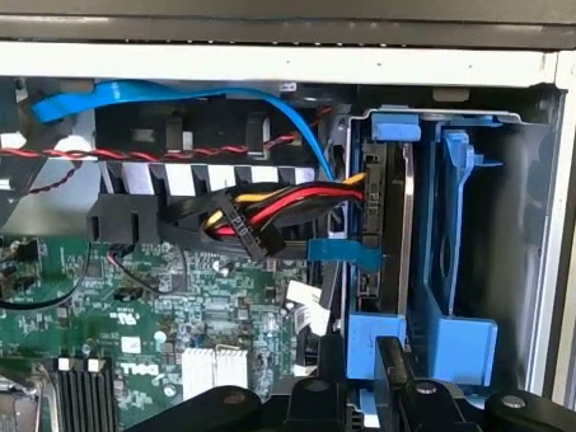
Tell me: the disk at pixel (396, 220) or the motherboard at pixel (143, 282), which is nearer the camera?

disk

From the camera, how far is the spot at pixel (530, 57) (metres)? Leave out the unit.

0.148

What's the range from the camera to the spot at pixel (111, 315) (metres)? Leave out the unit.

0.353

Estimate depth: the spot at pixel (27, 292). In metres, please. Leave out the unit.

0.354

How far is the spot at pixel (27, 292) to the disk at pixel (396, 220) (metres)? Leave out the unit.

0.283

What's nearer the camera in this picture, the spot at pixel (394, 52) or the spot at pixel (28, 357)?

spot at pixel (394, 52)

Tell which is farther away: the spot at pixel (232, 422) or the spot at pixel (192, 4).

spot at pixel (192, 4)

